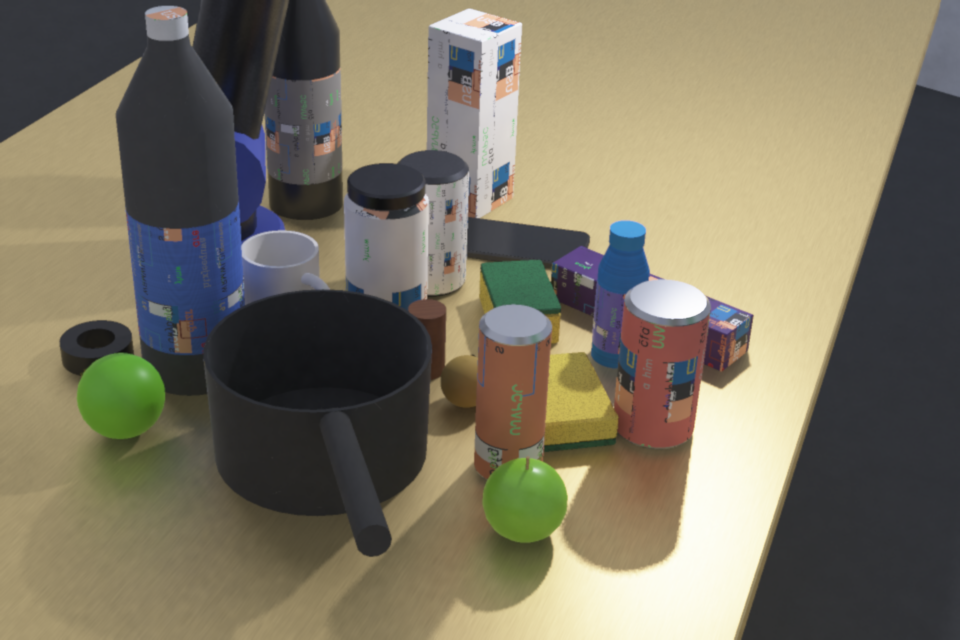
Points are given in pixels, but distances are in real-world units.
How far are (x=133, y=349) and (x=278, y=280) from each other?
0.14 meters

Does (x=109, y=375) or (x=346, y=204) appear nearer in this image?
(x=109, y=375)

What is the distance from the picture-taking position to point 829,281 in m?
1.38

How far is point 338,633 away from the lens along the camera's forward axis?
3.116 feet

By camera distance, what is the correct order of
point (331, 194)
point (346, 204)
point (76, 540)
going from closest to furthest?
point (76, 540) < point (346, 204) < point (331, 194)

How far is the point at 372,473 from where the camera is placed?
1.05m

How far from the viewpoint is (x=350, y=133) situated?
163.1cm

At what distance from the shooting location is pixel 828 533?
2.01 meters

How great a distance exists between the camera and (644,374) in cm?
109.9

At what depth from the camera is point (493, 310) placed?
1.05m

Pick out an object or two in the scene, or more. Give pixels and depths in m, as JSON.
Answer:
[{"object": "box", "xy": [476, 101], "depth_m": 1.392}, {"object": "bottle", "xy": [614, 286], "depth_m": 1.193}]

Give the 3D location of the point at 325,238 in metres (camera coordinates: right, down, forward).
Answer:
(-0.153, -0.081, 1.416)

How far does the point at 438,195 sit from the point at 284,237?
0.14 metres

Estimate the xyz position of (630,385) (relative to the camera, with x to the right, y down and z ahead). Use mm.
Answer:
(117, 51, 1113)

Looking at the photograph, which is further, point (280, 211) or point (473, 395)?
point (280, 211)

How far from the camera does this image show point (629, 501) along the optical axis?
3.539ft

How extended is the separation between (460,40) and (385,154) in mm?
245

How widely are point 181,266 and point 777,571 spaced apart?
3.626ft
